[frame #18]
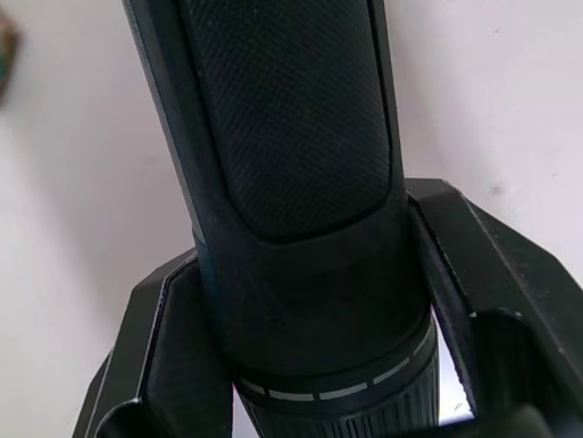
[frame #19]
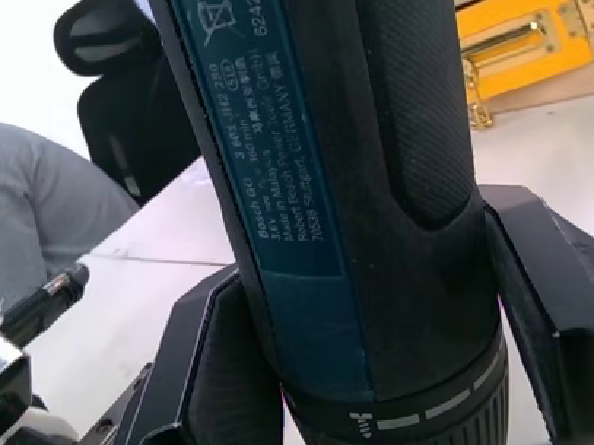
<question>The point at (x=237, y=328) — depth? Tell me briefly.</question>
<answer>The point at (x=237, y=328) lies at roughly 8.0cm from the camera.</answer>
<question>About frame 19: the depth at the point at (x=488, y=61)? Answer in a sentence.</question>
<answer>From where the picture was taken, the point at (x=488, y=61) is about 37.7cm away.</answer>
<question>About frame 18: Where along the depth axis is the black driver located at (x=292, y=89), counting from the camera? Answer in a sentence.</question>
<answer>The picture puts the black driver located at (x=292, y=89) at a depth of 6.5cm.</answer>
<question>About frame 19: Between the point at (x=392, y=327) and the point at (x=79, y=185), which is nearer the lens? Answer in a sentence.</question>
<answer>Between the point at (x=79, y=185) and the point at (x=392, y=327), the one closer to the camera is the point at (x=392, y=327).</answer>
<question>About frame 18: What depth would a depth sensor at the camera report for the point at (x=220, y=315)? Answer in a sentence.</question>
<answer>Along the camera's viewing axis, the point at (x=220, y=315) is 8.0cm out.</answer>
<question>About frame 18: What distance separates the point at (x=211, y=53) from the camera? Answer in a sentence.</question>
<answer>From the look of it, the point at (x=211, y=53) is 6.2cm from the camera.</answer>
